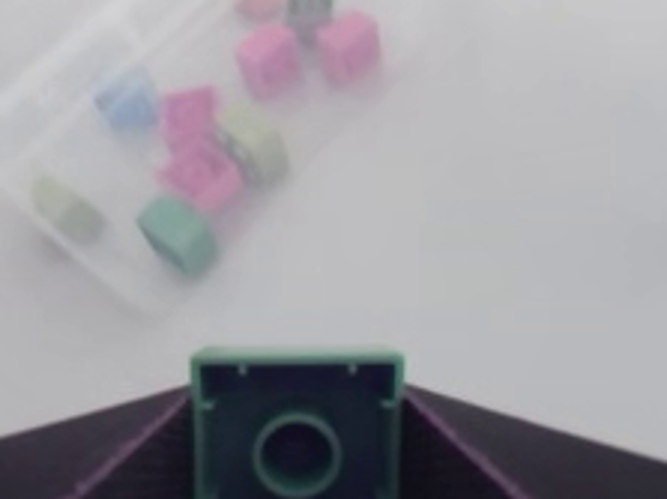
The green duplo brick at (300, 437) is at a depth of 0.097 m.
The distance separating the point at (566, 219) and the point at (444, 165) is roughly 0.071 m.
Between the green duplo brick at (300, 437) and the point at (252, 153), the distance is 0.230 m.
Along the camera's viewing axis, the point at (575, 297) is 0.307 m out.
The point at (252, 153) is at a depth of 0.313 m.
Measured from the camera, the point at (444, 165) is 0.352 m away.
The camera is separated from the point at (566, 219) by 0.327 m.
